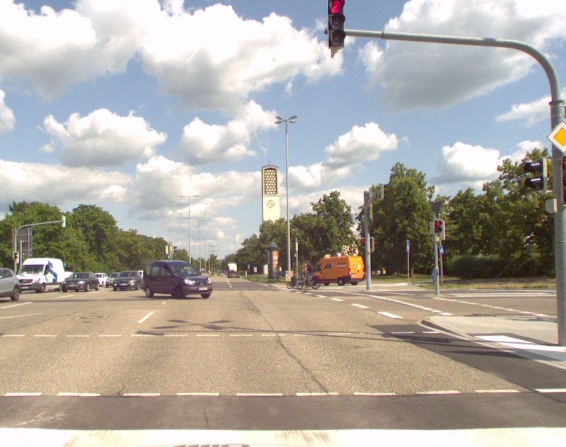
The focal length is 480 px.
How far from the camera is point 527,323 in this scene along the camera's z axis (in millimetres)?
12027

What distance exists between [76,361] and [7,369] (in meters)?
1.02

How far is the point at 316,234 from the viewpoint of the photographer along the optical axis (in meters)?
55.5

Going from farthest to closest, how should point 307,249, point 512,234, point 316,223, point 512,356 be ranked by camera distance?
point 307,249
point 316,223
point 512,234
point 512,356

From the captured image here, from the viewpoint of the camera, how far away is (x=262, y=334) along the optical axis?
10.2 m

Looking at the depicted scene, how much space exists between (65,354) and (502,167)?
40.3 m

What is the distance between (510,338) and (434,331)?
56.8 inches

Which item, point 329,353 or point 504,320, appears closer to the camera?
point 329,353

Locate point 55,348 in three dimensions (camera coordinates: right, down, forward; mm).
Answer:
(-4126, 2209, 8024)

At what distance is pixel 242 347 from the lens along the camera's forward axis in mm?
8618

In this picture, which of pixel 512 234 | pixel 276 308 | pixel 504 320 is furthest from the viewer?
pixel 512 234

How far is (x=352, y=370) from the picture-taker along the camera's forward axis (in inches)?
279

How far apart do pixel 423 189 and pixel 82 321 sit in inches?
2052

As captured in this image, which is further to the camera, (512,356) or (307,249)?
(307,249)

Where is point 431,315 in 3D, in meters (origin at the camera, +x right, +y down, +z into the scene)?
(3.69, 2.37, 13.16)

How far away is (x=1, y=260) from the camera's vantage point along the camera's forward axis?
57575 millimetres

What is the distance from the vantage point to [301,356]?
7.92 m

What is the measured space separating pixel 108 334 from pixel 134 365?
3275 mm

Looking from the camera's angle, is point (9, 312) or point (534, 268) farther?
point (534, 268)

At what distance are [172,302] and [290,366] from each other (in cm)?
1267

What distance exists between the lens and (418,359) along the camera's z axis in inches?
306

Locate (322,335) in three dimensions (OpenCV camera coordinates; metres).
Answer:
(0.74, 2.33, 10.27)

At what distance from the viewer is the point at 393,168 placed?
5972 cm
